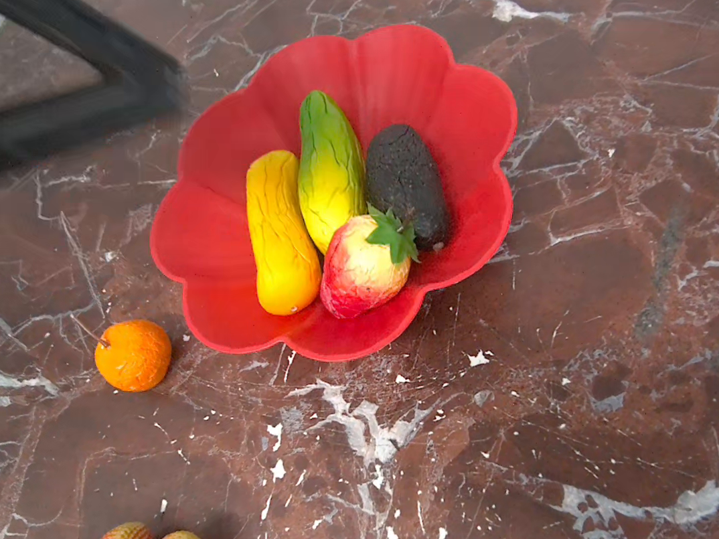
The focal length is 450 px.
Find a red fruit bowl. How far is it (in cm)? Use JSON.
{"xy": [395, 78], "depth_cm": 34.3}
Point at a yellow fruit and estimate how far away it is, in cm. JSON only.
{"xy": [288, 265], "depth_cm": 29.2}
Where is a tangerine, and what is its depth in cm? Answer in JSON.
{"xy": [132, 360], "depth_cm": 30.7}
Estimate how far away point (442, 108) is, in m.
0.325
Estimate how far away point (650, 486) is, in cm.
23.6
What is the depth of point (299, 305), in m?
0.304
